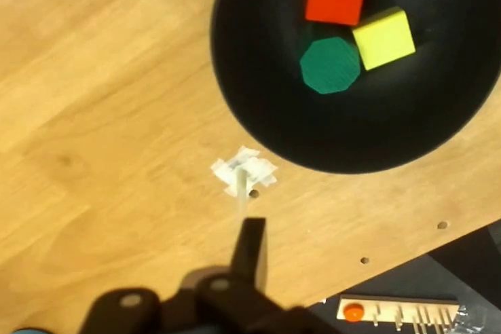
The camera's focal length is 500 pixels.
Is the green block @ [331, 57] narrow enough to fit between the fingers when they open to 6 cm? Format: JSON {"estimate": true}
Can you confirm whether the yellow cube-like block @ [382, 33] is narrower than 2 cm? Format: JSON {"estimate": false}
Should the black bowl @ [361, 130] go down or up in the frame in order to reach the green block @ [331, 57]? Format: JSON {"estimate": "up"}
Picture-wise, does getting the yellow cube-like block @ [382, 33] to the black bowl @ [361, 130] require moving it down or up? Format: JSON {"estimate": "down"}
Would the green block @ [331, 57] need to be nudged right or left to be horizontally centred in the image? Format: JSON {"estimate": "left"}
Holding the camera still, in which sideways direction must the yellow cube-like block @ [382, 33] be moved to be centred in the image? Format: JSON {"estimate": "left"}
